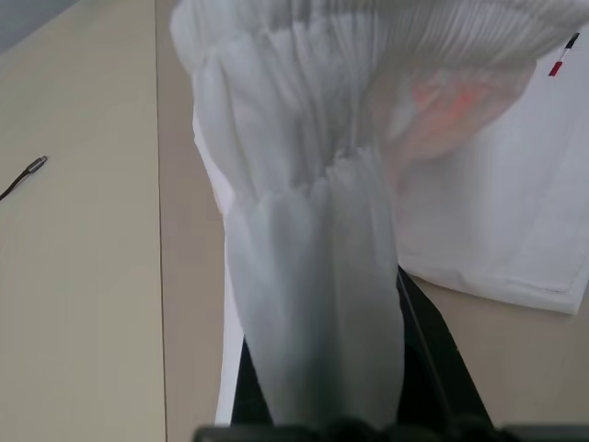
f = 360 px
Weighing pixel 76,374 against the bunched cloth at pixel 313,303 for camera distance, the nearer is the bunched cloth at pixel 313,303.
The distance from the camera to pixel 183,375 exceeds that to pixel 305,118 by 0.170m.
In this photo, of pixel 156,102 and pixel 317,337, the one closer to the camera is pixel 317,337.
From the lens, pixel 170,276 is about 0.281m away.
The camera is separated from pixel 287,289 by 0.072m.
The real-world distance between the bunched cloth at pixel 313,303 and pixel 156,102 is approximately 0.377m.
The distance separating pixel 305,118 and pixel 170,276 is roughly 0.237m.
